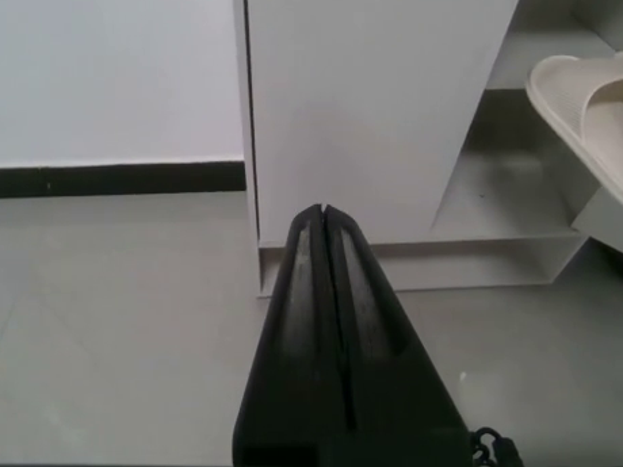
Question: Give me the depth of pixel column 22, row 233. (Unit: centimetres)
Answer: 68.1 centimetres

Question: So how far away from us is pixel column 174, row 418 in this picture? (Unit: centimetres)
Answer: 54.0 centimetres

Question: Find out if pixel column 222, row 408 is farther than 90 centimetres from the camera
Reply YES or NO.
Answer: NO

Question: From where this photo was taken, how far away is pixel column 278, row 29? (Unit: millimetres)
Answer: 355 millimetres

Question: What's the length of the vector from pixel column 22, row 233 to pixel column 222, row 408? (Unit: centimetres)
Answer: 43.9 centimetres

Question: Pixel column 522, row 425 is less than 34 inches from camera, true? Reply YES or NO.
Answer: YES

